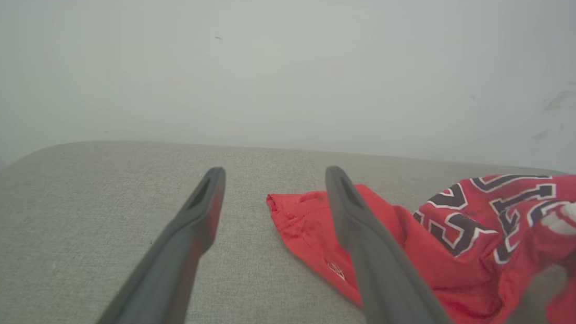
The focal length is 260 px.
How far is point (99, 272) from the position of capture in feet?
0.698

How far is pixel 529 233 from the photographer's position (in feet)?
0.589

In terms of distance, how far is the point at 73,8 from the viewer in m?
0.456

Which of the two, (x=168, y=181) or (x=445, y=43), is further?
(x=445, y=43)

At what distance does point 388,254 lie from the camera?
0.067 metres

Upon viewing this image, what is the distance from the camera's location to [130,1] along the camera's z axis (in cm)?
46.0

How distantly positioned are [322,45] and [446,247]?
450mm

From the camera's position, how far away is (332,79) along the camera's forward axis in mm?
563

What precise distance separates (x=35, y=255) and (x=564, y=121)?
1098 millimetres

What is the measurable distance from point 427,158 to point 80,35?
853 millimetres

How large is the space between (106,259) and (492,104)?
0.816m

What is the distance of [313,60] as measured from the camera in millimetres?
539

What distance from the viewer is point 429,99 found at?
23.76 inches

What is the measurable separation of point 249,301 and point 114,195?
0.211 metres

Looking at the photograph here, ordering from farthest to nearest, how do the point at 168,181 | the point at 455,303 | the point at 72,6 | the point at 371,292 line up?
the point at 72,6, the point at 168,181, the point at 455,303, the point at 371,292

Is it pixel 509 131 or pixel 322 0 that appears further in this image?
pixel 509 131

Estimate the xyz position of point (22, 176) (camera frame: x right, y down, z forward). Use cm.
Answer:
(-35.6, 2.0, 32.0)

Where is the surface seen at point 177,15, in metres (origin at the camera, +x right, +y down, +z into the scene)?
(-0.214, -0.286, 0.479)

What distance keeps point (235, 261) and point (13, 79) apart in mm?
669

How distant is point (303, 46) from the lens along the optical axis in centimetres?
52.4

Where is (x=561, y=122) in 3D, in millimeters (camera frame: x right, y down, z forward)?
(742, -108, 661)

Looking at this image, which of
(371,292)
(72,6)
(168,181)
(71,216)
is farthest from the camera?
(72,6)

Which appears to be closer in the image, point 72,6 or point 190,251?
point 190,251
